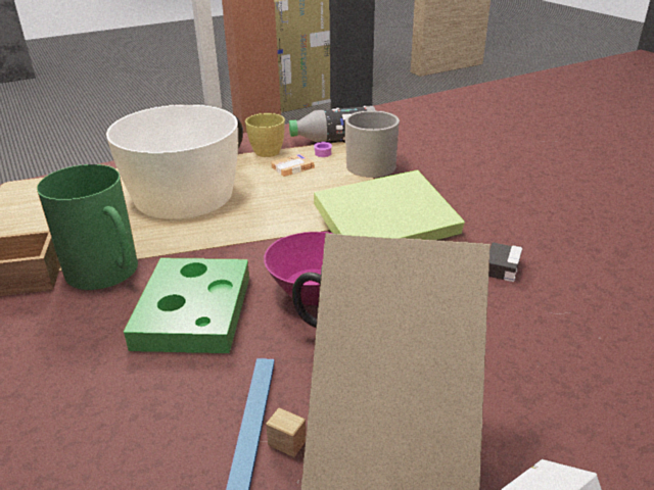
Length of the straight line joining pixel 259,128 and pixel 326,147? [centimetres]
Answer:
13.3
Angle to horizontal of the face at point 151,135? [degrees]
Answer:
83
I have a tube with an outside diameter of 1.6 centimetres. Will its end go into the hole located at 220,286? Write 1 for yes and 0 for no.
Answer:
1
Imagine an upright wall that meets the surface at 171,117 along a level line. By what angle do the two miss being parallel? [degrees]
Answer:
4
